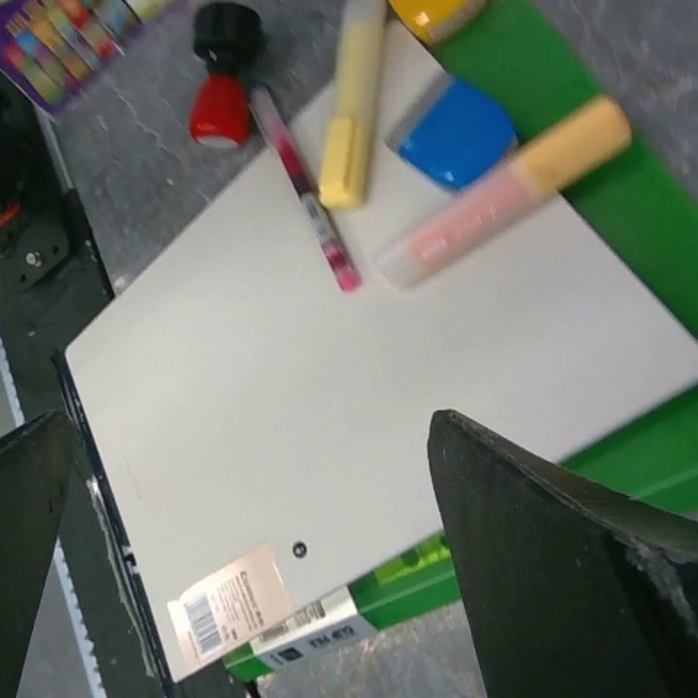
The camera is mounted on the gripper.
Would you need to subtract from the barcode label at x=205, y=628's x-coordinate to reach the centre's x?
No
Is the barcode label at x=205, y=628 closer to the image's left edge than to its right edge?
Yes
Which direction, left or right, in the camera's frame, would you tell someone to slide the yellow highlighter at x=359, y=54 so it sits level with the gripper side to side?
Left
